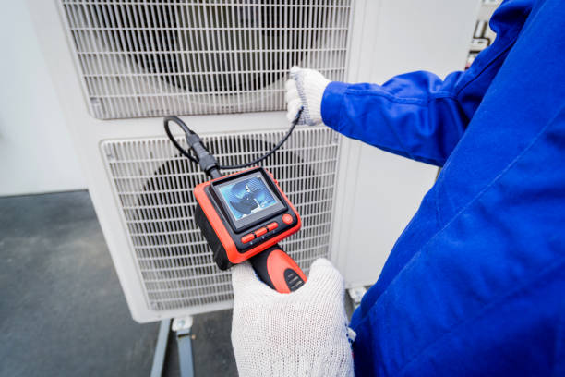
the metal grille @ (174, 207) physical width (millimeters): 496
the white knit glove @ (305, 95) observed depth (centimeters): 65
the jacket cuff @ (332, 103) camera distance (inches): 25
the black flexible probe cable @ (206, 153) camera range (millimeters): 629
